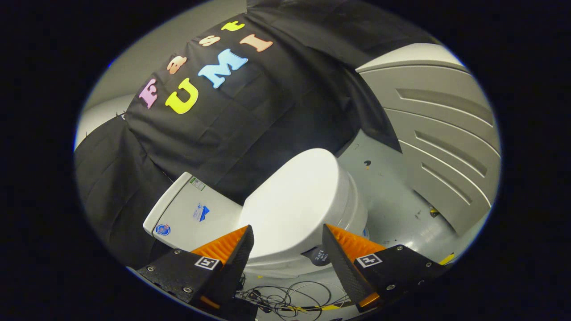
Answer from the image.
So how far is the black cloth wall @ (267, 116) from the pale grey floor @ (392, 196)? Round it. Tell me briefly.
Roughly 100 cm in a straight line.
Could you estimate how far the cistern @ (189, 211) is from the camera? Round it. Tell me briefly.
It's about 40 cm away.
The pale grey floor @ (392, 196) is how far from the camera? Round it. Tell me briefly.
The camera is 56 cm from the pale grey floor @ (392, 196).
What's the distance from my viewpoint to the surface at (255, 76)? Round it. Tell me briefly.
Roughly 92 cm from the viewpoint.
